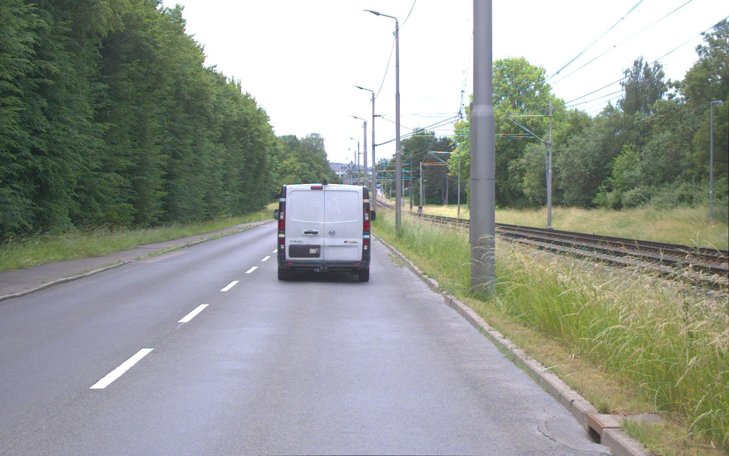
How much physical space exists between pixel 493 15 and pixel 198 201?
51.8 metres

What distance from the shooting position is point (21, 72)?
34.1 metres

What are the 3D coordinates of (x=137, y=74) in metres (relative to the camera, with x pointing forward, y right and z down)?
(51.82, -8.94, -5.88)

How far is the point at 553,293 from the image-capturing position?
13.4 m

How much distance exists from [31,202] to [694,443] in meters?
29.9

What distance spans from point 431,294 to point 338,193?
306cm

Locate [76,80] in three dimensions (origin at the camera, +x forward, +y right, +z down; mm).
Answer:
(41477, -9091, -4528)

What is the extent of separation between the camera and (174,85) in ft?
208

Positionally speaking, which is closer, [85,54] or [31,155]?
[31,155]

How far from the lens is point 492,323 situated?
16.4m

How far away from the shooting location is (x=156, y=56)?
56206mm

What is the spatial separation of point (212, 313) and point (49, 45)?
23.2 meters

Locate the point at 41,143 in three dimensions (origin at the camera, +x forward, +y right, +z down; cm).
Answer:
(3817, -941, -232)

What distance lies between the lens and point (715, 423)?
8202 millimetres

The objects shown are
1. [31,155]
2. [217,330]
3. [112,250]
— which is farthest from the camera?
[112,250]

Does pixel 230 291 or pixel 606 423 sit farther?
pixel 230 291

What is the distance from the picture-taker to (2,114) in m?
33.1

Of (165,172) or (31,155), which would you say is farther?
(165,172)

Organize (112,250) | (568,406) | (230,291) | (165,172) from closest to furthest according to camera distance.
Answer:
(568,406) < (230,291) < (112,250) < (165,172)

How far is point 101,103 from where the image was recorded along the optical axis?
46.0m

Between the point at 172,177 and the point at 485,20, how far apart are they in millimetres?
49993

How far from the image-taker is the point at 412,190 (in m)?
52.5

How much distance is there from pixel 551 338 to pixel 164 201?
160ft
